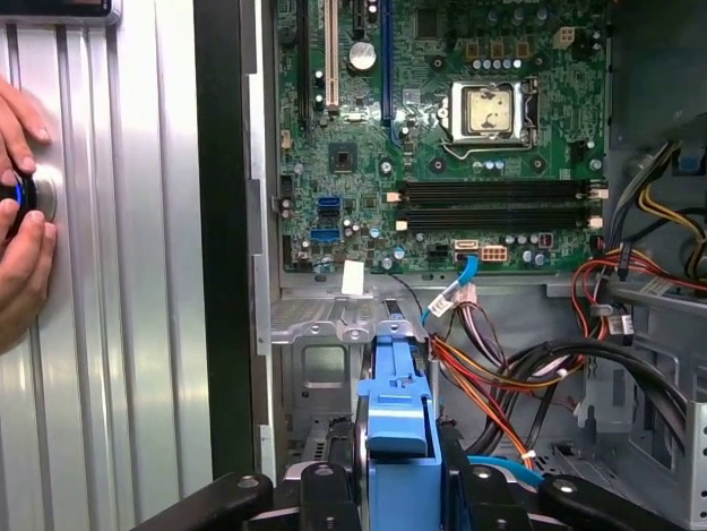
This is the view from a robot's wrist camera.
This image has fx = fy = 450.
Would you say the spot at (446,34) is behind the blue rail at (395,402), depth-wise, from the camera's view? yes
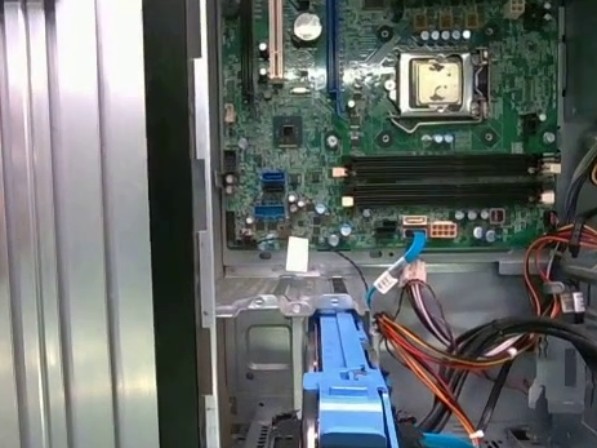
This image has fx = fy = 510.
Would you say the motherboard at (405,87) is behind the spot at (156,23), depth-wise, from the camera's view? yes
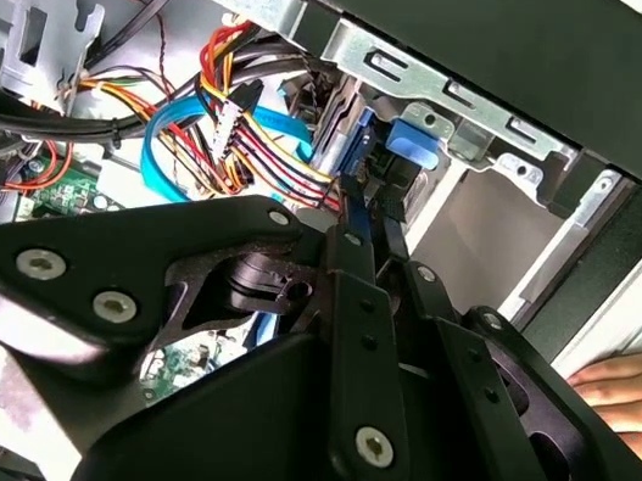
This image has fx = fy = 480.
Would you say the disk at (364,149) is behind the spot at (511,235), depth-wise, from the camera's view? no
